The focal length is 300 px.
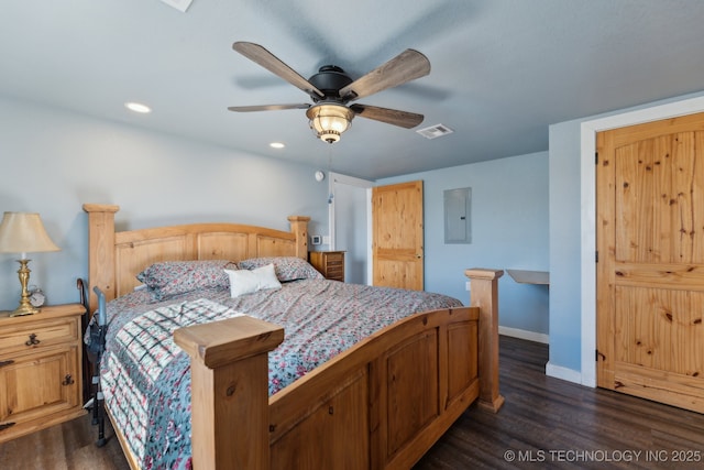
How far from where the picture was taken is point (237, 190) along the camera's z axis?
3369 mm

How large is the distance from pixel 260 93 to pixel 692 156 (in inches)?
121

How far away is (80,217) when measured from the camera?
2391mm

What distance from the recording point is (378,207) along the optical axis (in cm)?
499

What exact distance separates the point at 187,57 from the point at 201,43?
0.62ft

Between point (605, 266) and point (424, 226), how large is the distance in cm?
234

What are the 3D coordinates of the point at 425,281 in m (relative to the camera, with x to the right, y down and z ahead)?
(1.10, 0.69, 4.54)

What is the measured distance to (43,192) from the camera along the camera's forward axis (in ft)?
7.35

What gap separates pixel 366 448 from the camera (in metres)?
1.29

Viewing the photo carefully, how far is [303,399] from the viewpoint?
3.29 feet

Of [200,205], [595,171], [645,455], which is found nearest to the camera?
[645,455]

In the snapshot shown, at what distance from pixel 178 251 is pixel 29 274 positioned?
966 millimetres

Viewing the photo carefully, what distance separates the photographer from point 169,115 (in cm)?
242

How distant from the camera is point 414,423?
5.19ft

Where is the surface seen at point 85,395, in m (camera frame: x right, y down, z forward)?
(-2.00, 1.20, 2.27)

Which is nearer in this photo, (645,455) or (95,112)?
(645,455)

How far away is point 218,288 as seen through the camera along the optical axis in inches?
99.2

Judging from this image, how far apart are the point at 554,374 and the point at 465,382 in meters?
1.23

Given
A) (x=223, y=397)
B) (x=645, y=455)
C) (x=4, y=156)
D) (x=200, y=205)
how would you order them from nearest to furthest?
(x=223, y=397), (x=645, y=455), (x=4, y=156), (x=200, y=205)

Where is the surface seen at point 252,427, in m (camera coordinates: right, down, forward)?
(-0.25, 0.48, 0.75)

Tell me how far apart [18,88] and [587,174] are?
4.24 m

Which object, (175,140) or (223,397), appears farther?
(175,140)

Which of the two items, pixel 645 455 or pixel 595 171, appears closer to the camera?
pixel 645 455
